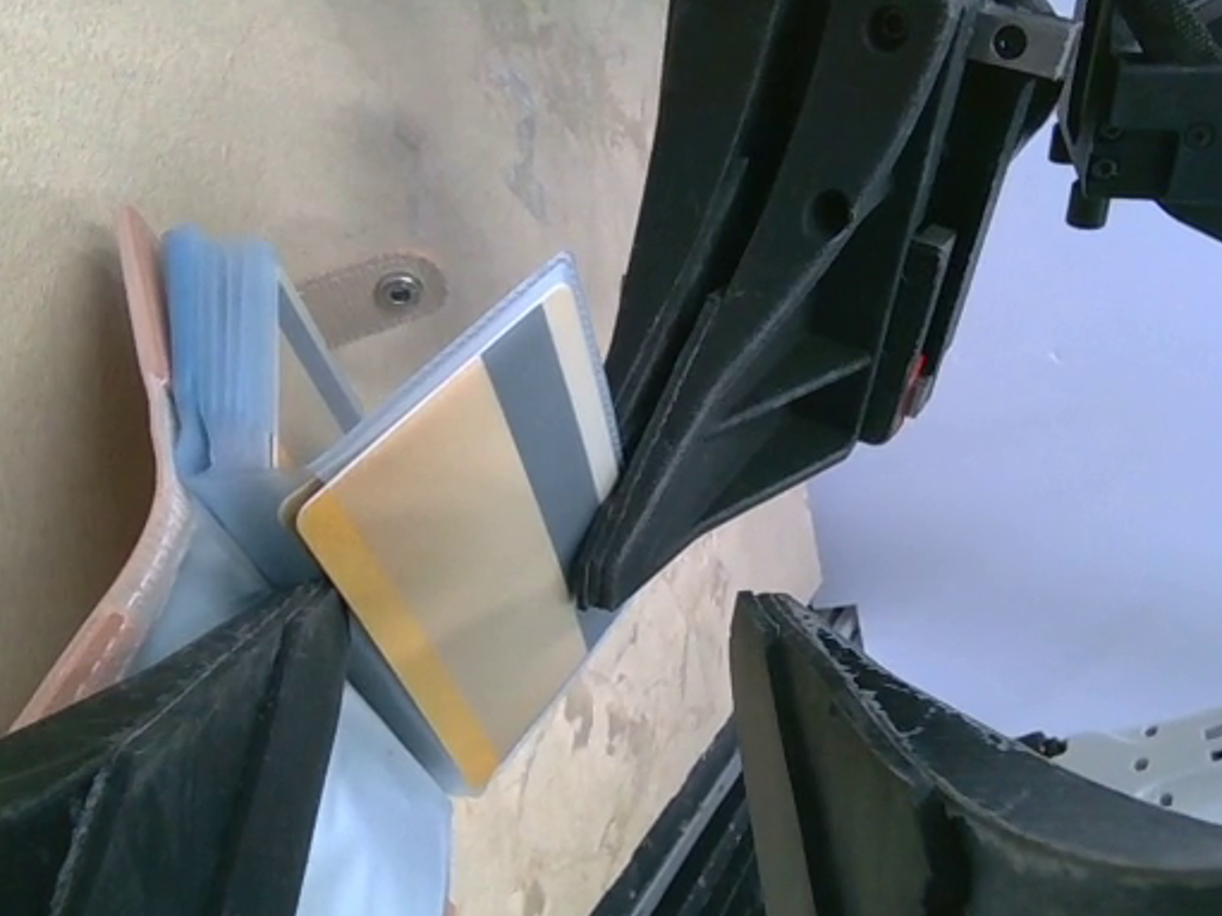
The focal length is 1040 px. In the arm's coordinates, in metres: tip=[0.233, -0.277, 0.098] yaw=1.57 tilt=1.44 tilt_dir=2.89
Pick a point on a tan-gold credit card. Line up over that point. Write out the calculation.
Tan-gold credit card: at (443, 517)
Where the gripper would land: (419, 625)
Offset right in the picture ≈ -0.007 m (as if seen from straight overhead; perspective puts the point's pixel right of the landing spot)
Offset up in the picture ≈ 0.014 m
Picture right, in the arm's axes = (cos(yaw), sin(yaw)) = (cos(1.57), sin(1.57)) = (0.001, 1.000)
Picture up, in the arm's axes = (-sin(yaw), cos(yaw)) = (-1.000, 0.001)
Move = offset right × picture right + offset up × picture up = -0.007 × (0.001, 1.000) + 0.014 × (-1.000, 0.001) = (-0.014, -0.007) m
New position = tip + move = (0.233, -0.277) + (-0.014, -0.007) = (0.219, -0.284) m
Length of the move = √((-0.014)² + (-0.007)²) = 0.016 m
Lined up already (within 0.02 m)? 0.016 < 0.02, so yes
